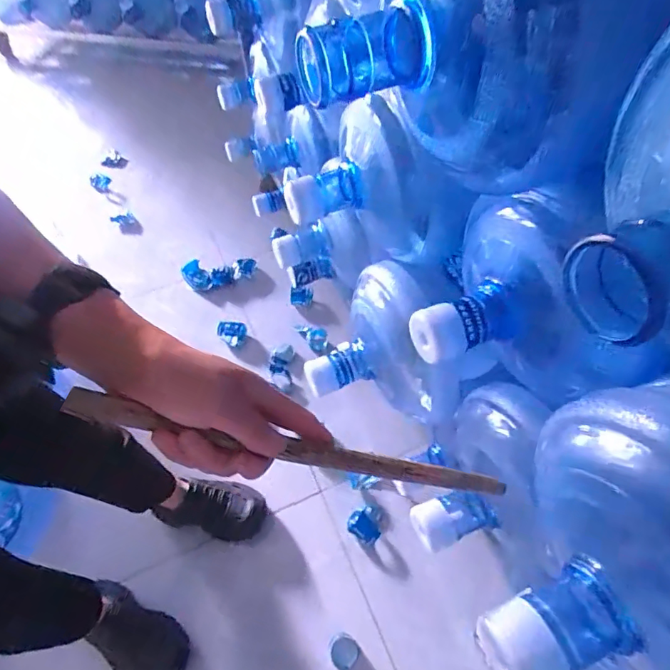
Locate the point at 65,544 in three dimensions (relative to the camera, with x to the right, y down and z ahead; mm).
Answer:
(-555, 431, 985)

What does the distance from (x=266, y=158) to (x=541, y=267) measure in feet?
2.64

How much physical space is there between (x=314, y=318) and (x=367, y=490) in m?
0.52

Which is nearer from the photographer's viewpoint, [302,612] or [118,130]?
[302,612]

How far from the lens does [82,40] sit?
2.20m

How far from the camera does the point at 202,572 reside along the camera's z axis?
1.00m

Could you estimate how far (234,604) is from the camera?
0.97 metres

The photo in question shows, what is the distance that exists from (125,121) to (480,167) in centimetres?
228.8

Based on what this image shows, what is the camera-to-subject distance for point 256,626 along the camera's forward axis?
946mm

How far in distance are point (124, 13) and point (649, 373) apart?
94.99 inches

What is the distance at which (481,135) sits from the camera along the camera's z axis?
473 mm

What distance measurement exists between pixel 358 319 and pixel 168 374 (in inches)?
17.55

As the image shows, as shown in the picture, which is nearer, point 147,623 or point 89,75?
point 147,623

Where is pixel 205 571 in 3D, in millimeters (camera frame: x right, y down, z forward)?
(-272, 498, 1004)

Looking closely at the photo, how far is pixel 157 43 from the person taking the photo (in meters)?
2.06

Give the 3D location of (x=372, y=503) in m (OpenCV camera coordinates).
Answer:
(0.083, 0.376, 1.065)

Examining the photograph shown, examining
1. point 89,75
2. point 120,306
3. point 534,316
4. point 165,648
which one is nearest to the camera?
point 120,306

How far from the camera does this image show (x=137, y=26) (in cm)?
204.9

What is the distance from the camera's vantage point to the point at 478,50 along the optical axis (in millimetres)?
380

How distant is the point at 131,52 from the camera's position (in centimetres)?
214.5

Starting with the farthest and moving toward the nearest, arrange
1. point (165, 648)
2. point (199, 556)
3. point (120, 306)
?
point (199, 556) → point (165, 648) → point (120, 306)

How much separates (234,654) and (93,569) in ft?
1.10

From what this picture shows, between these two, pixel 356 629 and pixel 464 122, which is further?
pixel 356 629
